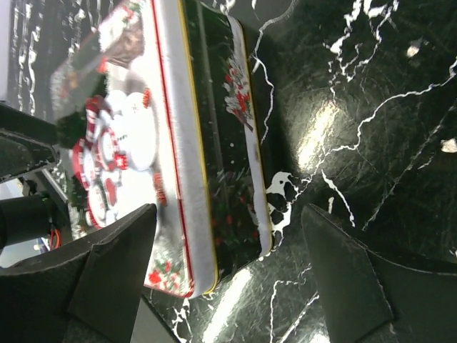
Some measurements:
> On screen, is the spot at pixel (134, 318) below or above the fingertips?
below
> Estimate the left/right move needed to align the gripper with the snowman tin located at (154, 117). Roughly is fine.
38 mm to the left
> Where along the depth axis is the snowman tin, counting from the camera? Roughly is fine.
145 mm
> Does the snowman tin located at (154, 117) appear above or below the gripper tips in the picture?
above
